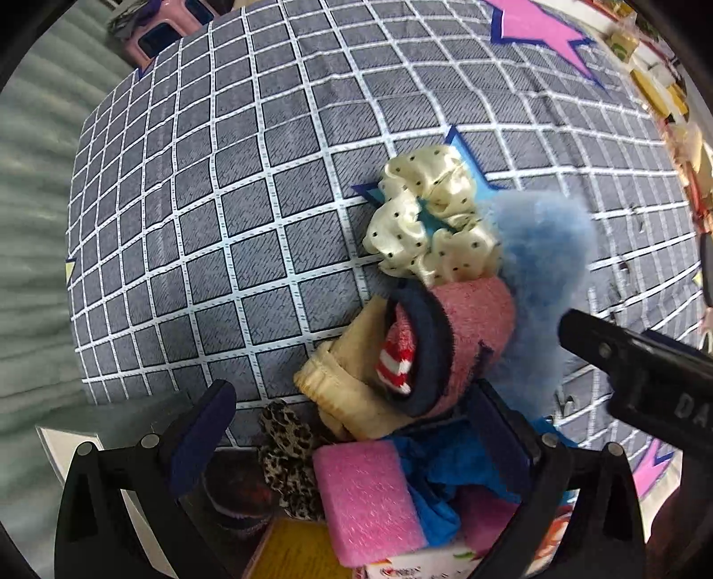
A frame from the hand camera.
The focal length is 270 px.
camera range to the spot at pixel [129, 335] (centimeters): 20.2
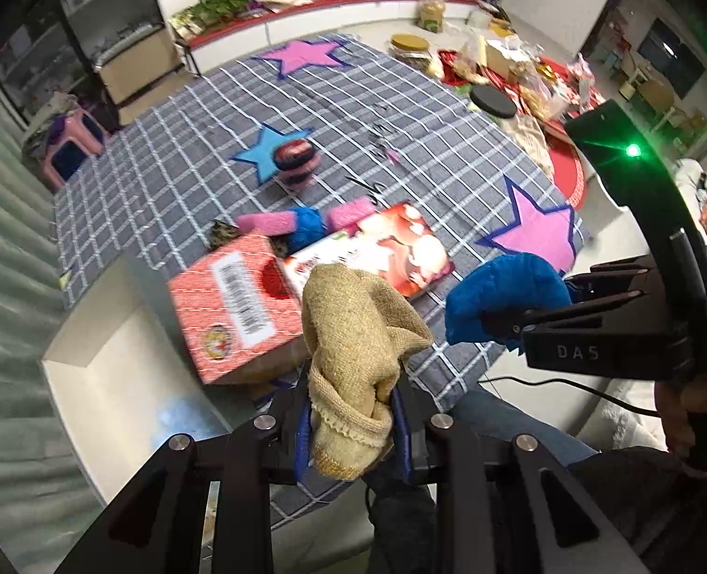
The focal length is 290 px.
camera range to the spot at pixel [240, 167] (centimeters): 37.7
